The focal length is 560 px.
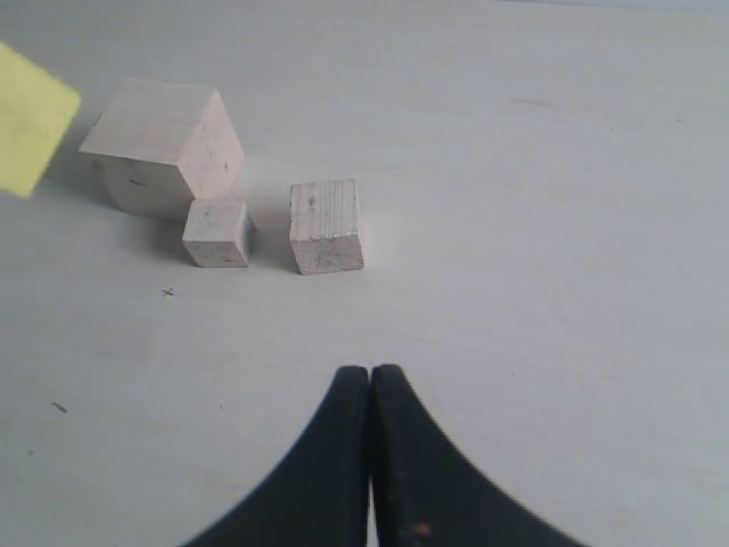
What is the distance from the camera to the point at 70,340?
1.389 ft

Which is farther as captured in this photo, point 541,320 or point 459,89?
point 459,89

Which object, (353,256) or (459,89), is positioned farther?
(459,89)

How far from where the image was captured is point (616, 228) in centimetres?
42.1

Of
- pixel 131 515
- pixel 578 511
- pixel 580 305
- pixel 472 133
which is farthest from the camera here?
pixel 472 133

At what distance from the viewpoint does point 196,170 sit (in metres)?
0.423

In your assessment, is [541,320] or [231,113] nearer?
[541,320]

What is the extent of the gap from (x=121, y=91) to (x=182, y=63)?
148 mm

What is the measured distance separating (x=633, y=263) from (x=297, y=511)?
393mm

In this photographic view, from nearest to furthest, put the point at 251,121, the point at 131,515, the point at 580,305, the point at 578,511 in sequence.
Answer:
the point at 578,511 → the point at 131,515 → the point at 580,305 → the point at 251,121

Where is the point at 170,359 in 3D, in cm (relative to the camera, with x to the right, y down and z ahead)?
(-13.8, 7.8, 40.6)

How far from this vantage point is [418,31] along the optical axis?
0.563 meters

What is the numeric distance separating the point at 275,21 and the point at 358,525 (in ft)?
1.969

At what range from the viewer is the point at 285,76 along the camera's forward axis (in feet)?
1.801

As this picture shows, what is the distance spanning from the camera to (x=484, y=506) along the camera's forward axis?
0.223 ft

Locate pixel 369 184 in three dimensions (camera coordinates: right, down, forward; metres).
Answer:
(0.006, -0.056, 0.469)

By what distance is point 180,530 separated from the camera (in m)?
0.345

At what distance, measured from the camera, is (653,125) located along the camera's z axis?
468mm

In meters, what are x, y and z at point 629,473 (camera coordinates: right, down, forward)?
(0.157, 0.131, 0.333)

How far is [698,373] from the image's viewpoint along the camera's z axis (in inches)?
14.11

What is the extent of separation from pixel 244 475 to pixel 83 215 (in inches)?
10.63

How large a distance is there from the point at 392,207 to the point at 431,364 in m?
0.135

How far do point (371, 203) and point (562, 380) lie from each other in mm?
196
